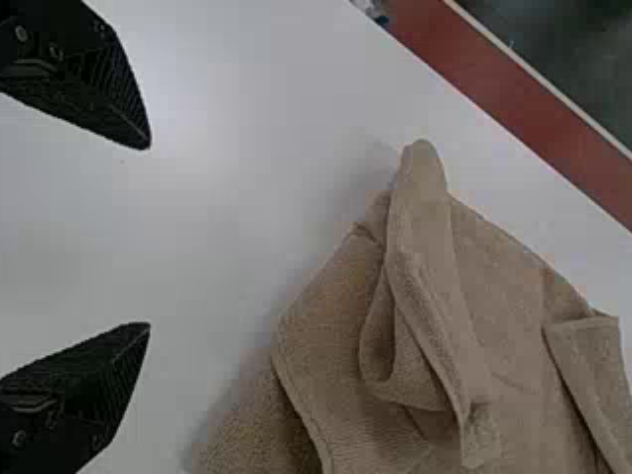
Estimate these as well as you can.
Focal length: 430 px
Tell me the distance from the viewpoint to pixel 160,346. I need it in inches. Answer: About 10.2 in from the camera.
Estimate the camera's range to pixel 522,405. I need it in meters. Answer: About 0.354 m from the camera.
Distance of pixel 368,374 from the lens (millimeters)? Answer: 278 mm, roughly.
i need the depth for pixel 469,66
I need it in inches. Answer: Somewhere near 95.0 in.
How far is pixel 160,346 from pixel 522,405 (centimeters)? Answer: That's roughly 29.1 cm.
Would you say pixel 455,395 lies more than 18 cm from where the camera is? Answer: Yes
